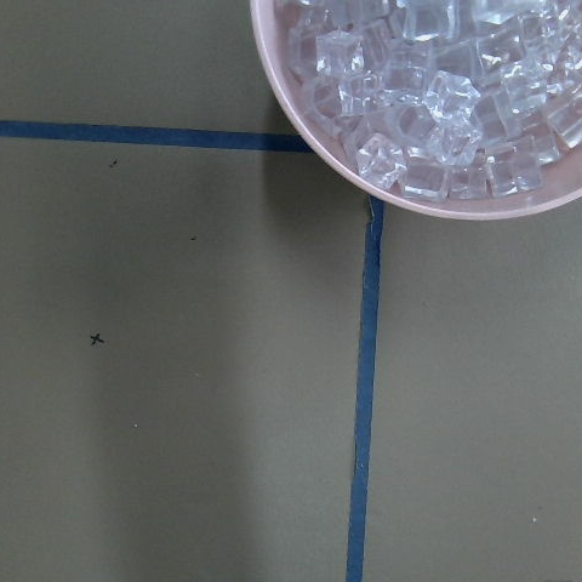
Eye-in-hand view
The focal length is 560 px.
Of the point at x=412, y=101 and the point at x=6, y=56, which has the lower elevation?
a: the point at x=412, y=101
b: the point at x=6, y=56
b

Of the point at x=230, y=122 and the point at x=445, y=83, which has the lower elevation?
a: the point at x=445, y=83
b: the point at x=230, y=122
b

